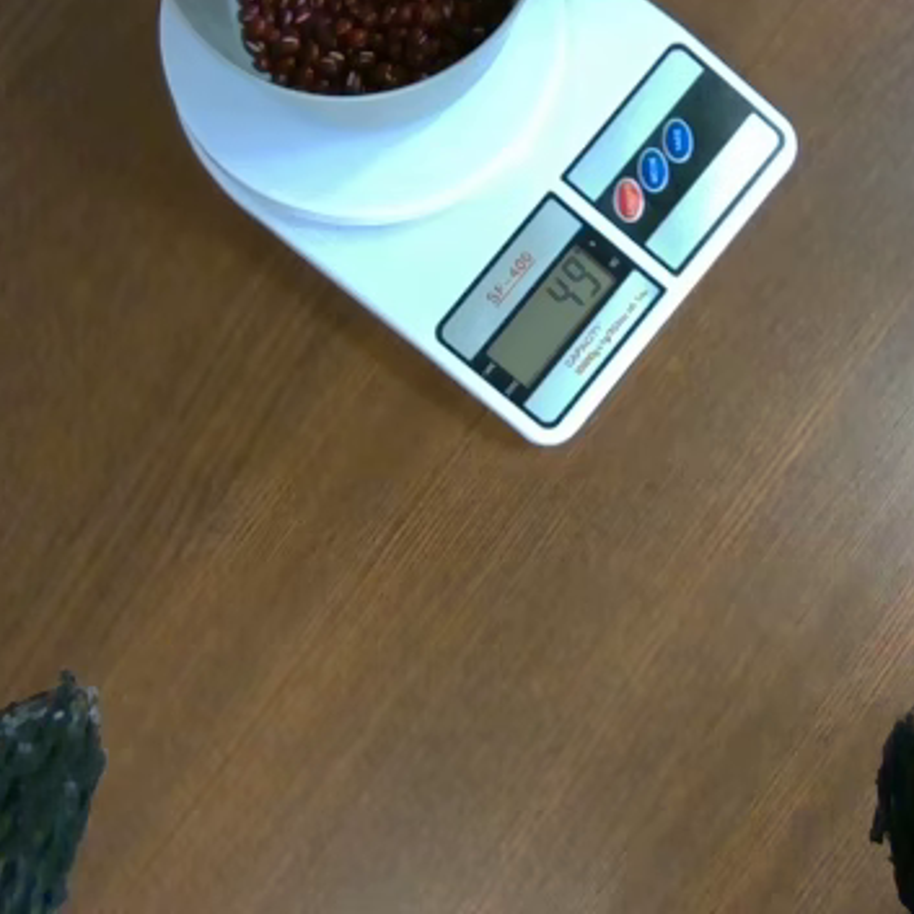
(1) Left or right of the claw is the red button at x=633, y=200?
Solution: right
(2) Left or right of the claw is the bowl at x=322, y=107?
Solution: left
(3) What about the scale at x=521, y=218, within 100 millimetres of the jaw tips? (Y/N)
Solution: N
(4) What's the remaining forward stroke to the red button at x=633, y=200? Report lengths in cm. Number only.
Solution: 24.5
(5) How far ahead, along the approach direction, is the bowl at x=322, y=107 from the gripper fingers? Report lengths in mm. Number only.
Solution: 196
